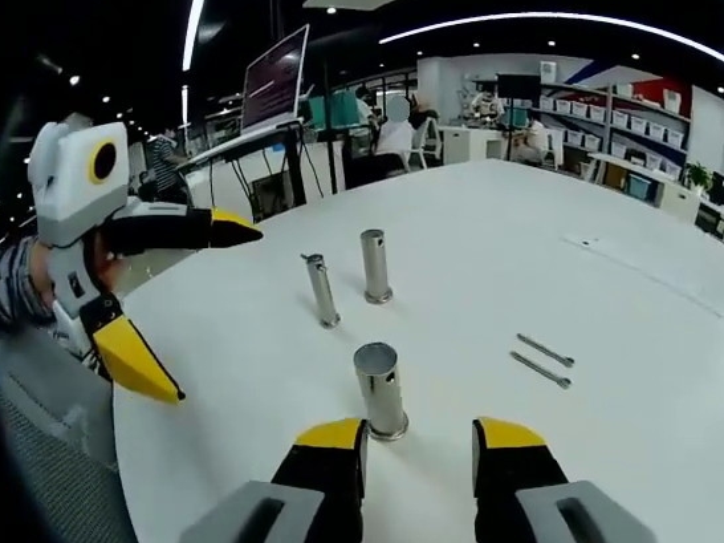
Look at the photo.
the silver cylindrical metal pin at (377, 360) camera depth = 11.8 centimetres.
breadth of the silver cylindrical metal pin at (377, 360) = 1.7 centimetres.
